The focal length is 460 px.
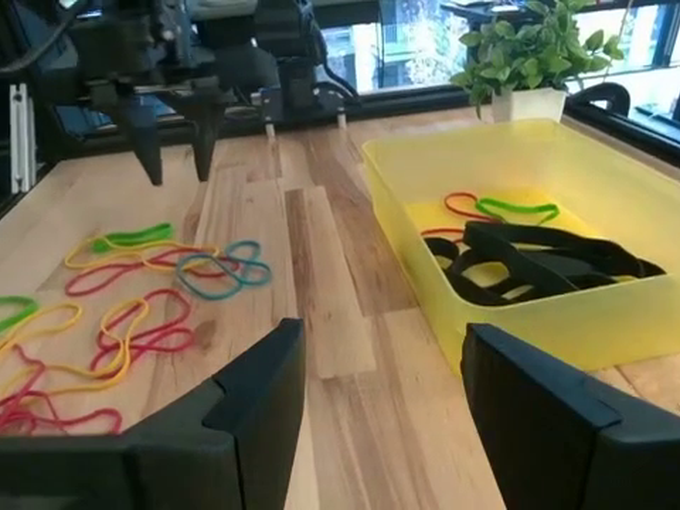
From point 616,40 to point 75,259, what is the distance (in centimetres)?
60.2

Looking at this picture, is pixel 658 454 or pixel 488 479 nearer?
pixel 658 454

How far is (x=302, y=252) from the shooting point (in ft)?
1.286

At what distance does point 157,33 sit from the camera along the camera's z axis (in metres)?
0.310

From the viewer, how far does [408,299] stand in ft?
1.066

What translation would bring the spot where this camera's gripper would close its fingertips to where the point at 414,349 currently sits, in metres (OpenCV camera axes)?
(0.034, 0.040, 0.174)

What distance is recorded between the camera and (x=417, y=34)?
3.211 metres

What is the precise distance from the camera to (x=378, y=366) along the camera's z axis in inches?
10.76

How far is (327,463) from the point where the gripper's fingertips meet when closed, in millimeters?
140

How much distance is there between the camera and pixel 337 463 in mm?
220

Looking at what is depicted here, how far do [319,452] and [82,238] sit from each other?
13.66 inches

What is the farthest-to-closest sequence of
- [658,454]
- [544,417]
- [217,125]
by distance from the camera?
[217,125] > [544,417] > [658,454]

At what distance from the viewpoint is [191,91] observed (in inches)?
13.98

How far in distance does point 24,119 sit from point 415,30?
3.102 metres

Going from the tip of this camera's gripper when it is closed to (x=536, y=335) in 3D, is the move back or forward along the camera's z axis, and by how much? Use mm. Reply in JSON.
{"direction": "forward", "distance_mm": 116}

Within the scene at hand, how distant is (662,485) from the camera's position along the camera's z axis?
0.047m

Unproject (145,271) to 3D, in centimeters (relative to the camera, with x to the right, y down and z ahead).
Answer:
(-16.4, 1.4, 38.7)

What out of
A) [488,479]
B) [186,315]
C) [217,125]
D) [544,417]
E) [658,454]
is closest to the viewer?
[658,454]

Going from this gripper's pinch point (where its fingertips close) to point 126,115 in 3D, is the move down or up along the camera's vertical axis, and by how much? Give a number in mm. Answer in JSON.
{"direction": "up", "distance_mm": 127}

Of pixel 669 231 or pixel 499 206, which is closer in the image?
pixel 669 231

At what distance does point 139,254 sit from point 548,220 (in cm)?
36.5

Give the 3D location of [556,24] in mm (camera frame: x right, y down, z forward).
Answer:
(227, -242, 476)

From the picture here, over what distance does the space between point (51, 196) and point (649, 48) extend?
422.5 cm

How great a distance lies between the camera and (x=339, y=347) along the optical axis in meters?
0.289

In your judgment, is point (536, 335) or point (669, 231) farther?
point (669, 231)

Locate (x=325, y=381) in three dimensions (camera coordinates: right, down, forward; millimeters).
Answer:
(-9, 74, 266)

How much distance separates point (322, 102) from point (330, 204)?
0.275 m
